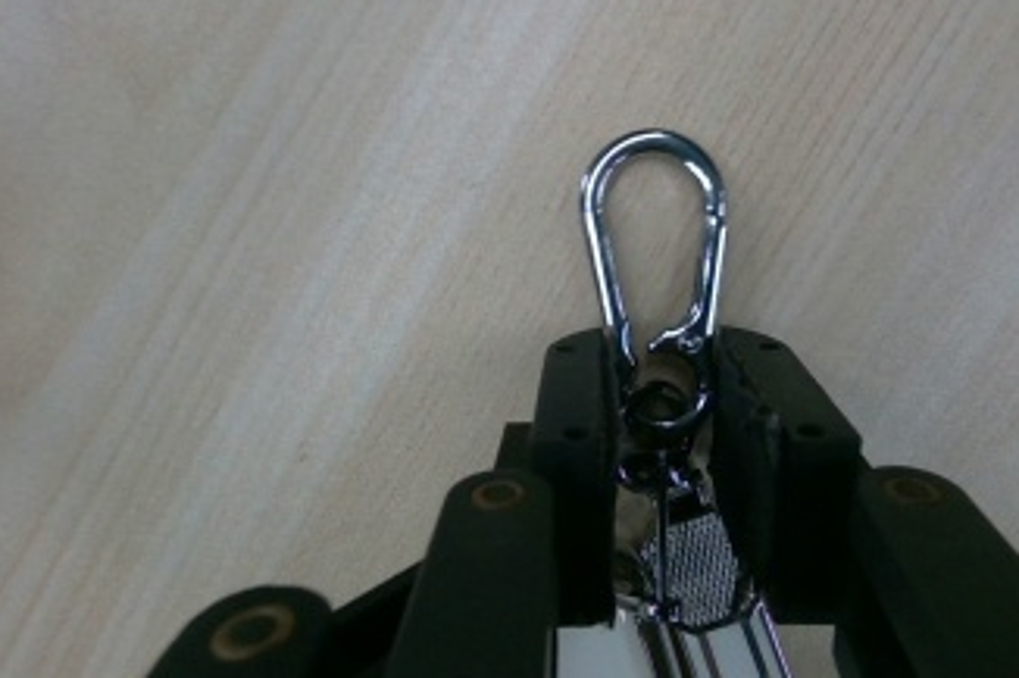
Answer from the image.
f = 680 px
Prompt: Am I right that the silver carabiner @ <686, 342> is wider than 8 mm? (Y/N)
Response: Y

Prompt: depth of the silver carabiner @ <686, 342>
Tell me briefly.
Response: 91 mm.

